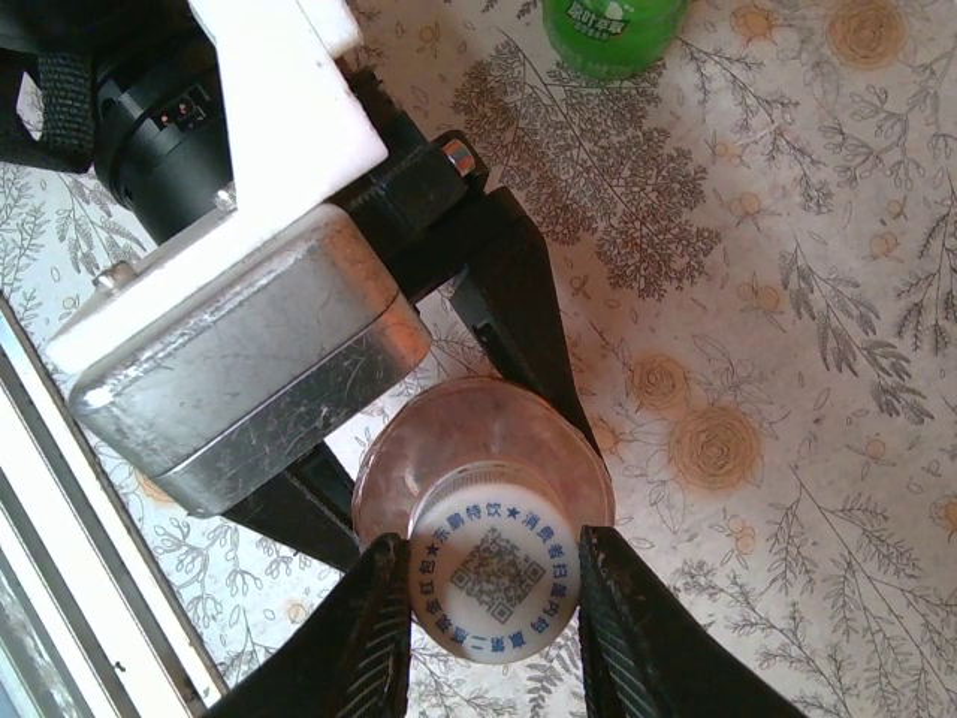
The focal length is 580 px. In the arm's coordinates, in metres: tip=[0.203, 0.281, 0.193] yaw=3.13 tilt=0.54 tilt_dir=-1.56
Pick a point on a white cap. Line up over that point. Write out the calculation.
White cap: at (494, 572)
Where the gripper would land: (492, 559)
Gap right in the image ≈ 0.001 m
Gap up in the image ≈ 0.000 m
Image right, in the arm's axes = (cos(yaw), sin(yaw)) = (cos(3.13), sin(3.13)) = (-1.000, 0.012)
Image up, in the arm's axes = (-sin(yaw), cos(yaw)) = (-0.012, -1.000)
Move = gap right × image right + gap up × image up = 0.001 × (-1.000, 0.012) + 0.000 × (-0.012, -1.000) = (-0.001, 0.000) m
New position = tip + move = (0.203, 0.281) + (-0.001, 0.000) = (0.202, 0.281) m
Length of the move = √((-0.001)² + 0.000²) = 0.001 m
Lined up already (within 0.02 m)? 0.001 < 0.02, so yes
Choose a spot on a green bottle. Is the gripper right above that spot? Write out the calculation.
Green bottle: at (606, 38)
Where the gripper would land: (492, 559)
Gap right in the image ≈ 0.052 m
Gap up in the image ≈ 0.184 m
Image right, in the arm's axes = (cos(yaw), sin(yaw)) = (cos(3.13), sin(3.13)) = (-1.000, 0.012)
Image up, in the arm's axes = (-sin(yaw), cos(yaw)) = (-0.012, -1.000)
Move = gap right × image right + gap up × image up = 0.052 × (-1.000, 0.012) + 0.184 × (-0.012, -1.000) = (-0.054, -0.183) m
New position = tip + move = (0.203, 0.281) + (-0.054, -0.183) = (0.149, 0.098) m
Length of the move = √((-0.054)² + (-0.183)²) = 0.191 m
Lined up (within 0.02 m)? 0.191 ≥ 0.02, so no
